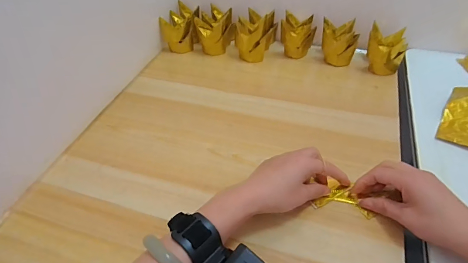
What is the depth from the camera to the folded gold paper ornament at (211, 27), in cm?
68.1
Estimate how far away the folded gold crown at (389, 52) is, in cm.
59.5
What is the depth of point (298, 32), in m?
0.616
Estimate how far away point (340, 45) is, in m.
0.586
